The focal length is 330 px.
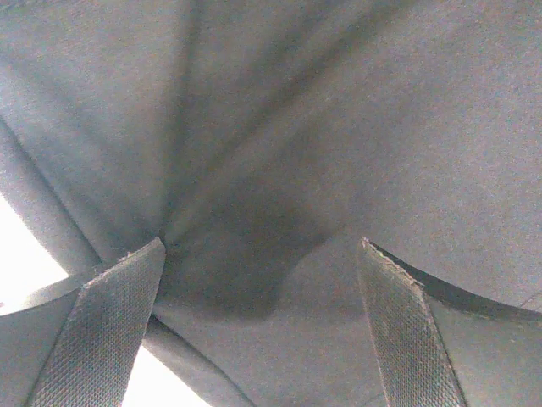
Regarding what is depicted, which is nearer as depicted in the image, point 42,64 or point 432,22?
point 42,64

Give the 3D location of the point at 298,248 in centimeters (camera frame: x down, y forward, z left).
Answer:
(2.1, 16.6, -1.4)

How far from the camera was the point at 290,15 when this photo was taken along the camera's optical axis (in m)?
0.13

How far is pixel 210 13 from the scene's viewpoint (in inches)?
5.00

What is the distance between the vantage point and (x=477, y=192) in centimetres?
17.5

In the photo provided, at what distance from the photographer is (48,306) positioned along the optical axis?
0.07 m

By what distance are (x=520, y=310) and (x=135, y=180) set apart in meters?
0.14

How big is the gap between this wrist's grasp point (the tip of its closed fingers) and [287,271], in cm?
2.9

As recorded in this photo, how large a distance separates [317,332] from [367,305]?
66 mm

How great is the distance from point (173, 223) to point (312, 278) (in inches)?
2.97

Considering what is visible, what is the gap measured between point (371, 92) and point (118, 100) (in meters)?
0.11

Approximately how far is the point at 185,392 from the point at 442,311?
0.521 feet

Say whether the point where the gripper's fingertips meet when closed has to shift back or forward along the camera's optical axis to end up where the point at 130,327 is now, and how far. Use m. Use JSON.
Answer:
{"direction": "back", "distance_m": 0.036}

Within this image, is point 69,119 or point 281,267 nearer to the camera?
point 69,119

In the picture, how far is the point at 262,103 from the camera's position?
141 millimetres

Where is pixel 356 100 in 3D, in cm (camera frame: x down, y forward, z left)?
(-4.7, 14.8, -3.8)

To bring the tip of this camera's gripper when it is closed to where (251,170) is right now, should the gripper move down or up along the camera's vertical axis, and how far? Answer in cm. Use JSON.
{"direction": "up", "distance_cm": 3.3}

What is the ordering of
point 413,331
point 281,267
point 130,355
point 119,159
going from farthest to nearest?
1. point 281,267
2. point 119,159
3. point 130,355
4. point 413,331

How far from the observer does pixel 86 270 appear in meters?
0.10

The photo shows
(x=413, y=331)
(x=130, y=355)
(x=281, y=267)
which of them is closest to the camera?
(x=413, y=331)

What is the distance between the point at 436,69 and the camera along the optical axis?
0.494 feet

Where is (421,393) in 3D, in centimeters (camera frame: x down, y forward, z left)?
(4.7, 8.2, -3.8)

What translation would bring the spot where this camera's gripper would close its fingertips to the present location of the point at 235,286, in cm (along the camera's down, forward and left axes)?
(2.3, 1.7, 1.2)

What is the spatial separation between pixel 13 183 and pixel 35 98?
35mm

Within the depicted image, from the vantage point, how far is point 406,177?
16.5cm

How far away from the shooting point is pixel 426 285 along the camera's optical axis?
3.59 inches
